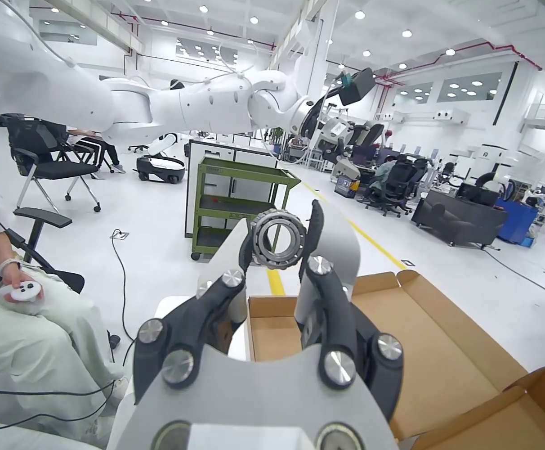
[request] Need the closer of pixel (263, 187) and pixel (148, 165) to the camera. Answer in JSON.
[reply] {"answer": "pixel (263, 187)"}
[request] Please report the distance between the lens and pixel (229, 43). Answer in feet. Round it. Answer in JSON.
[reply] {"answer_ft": 18}
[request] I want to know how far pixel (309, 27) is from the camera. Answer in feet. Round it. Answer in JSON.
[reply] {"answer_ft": 13}
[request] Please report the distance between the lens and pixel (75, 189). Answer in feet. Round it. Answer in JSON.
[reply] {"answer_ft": 8}
